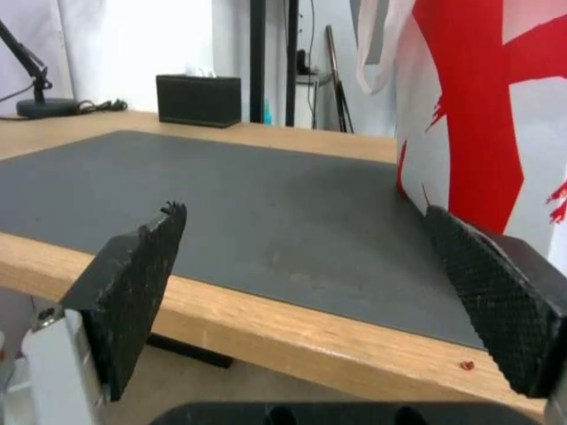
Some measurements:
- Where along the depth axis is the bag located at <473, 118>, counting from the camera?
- Somewhere near 9 in.
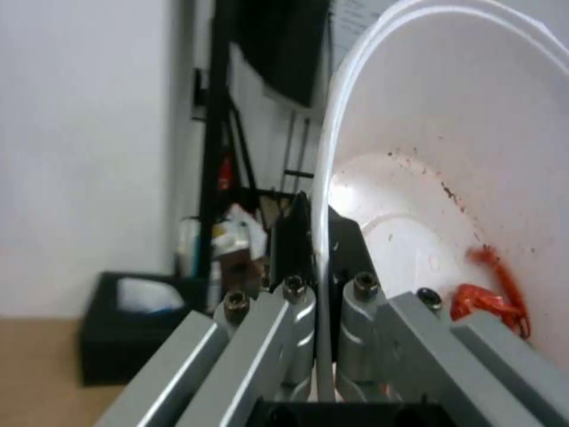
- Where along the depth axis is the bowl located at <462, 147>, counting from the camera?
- Somewhere near 9 in.
